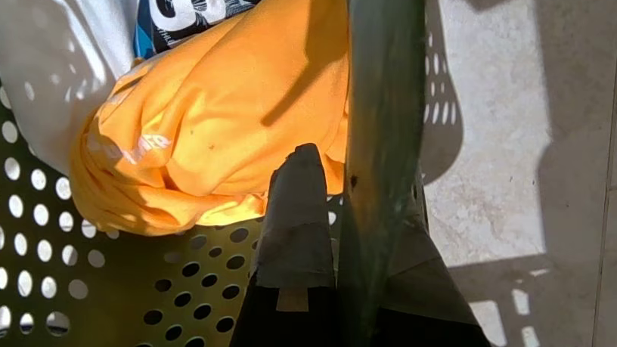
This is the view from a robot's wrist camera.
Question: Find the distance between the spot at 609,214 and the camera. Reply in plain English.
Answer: 43.9 centimetres.

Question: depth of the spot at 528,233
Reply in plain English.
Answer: Around 45.6 centimetres.

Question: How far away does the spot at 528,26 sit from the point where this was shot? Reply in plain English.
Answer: The spot at 528,26 sits about 37.1 centimetres away.

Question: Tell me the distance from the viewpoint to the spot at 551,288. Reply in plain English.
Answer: The spot at 551,288 sits about 48.2 centimetres away.

